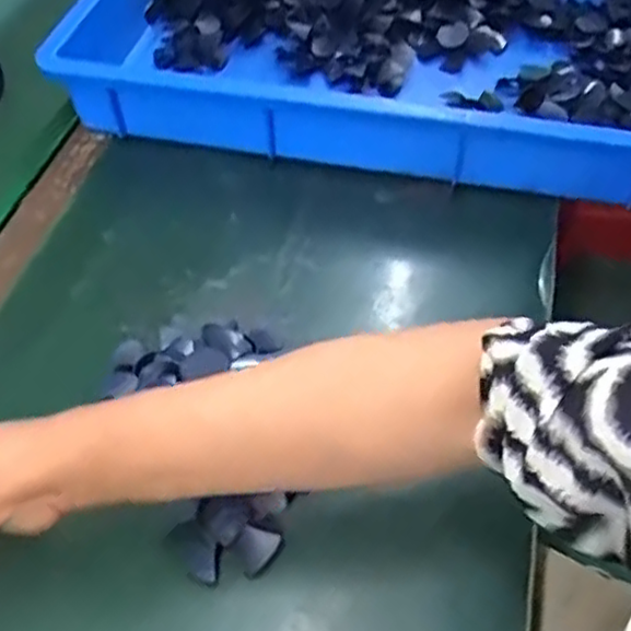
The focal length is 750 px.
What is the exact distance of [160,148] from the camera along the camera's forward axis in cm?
66.9

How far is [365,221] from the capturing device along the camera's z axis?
63.1 centimetres

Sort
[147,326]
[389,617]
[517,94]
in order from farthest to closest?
[517,94] → [147,326] → [389,617]

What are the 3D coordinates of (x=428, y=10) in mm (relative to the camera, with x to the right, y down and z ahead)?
(113, -307, 751)

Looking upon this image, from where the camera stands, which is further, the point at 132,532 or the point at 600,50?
the point at 600,50

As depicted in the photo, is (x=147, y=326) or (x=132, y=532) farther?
(x=147, y=326)

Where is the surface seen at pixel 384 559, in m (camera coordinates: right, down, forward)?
(0.039, 0.138, 0.432)

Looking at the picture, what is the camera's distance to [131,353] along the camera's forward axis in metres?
0.535

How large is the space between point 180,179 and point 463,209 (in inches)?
9.40

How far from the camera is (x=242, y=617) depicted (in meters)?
0.420

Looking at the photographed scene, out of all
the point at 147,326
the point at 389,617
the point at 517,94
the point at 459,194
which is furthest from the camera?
the point at 517,94

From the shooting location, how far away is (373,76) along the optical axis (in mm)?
714

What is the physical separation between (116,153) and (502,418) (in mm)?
445

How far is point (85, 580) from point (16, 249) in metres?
0.303

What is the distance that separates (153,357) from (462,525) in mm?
227

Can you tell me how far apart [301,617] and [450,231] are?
340mm

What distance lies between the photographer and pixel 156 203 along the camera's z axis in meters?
0.619

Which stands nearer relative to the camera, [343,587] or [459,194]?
[343,587]

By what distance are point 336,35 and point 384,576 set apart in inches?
20.85

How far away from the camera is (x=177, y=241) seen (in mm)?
601

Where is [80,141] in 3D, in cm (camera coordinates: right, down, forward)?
(-21.1, -15.6, 67.5)

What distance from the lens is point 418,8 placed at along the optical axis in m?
0.757

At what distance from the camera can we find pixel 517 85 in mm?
708
